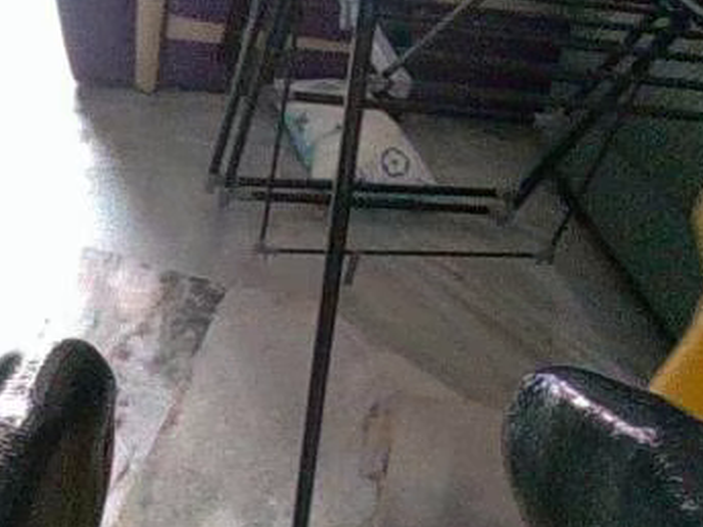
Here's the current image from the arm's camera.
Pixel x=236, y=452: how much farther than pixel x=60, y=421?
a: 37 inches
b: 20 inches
a
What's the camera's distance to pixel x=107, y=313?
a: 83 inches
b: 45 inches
b
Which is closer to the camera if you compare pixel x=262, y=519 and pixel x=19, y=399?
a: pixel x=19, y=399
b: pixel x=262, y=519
a
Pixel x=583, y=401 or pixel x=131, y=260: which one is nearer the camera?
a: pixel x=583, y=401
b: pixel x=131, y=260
a
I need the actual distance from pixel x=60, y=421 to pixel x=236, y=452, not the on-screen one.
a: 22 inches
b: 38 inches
b
